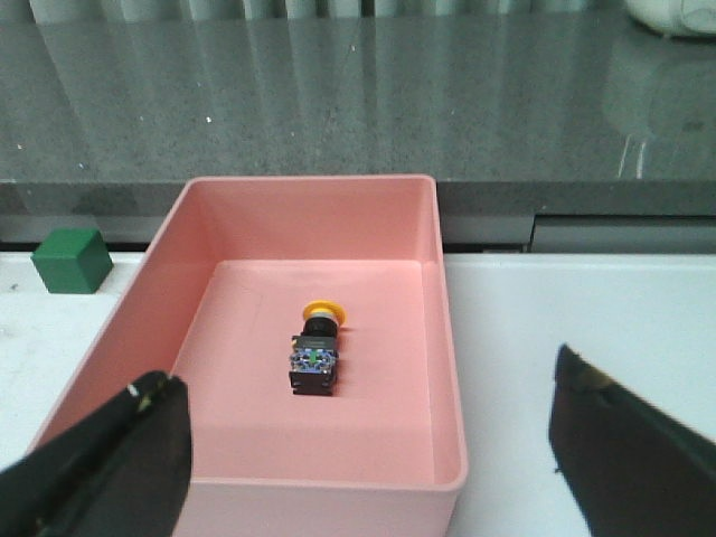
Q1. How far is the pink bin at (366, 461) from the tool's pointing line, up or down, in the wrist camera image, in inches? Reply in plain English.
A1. Roughly 8 inches down.

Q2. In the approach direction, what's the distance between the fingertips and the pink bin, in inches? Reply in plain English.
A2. The pink bin is 9 inches ahead.

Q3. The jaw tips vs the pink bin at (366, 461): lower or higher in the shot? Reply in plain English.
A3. The jaw tips are higher in the shot.

